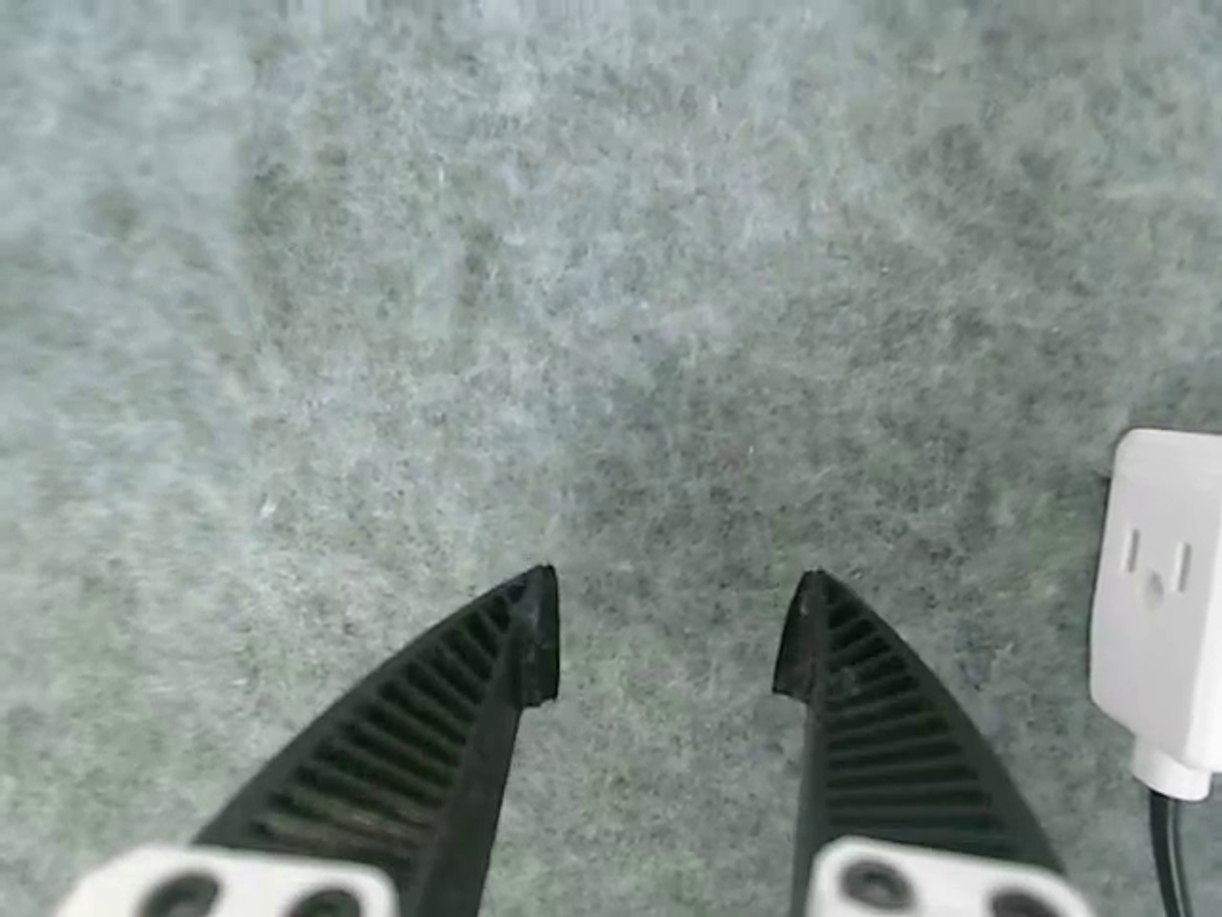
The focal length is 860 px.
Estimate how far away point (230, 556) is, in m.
0.144
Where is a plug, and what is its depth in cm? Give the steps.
Position in the image: (1156, 619)
Opposite edges: (1156, 430), (1156, 789)
Size in the image = 789 − 430 = 359 px
True size ≈ 5.7 cm
Distance from the camera = focal length × true size ÷ size in the image = 860 × 5.7 ÷ 359 = 13.7 cm
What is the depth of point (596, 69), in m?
0.140
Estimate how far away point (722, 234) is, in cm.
14.3
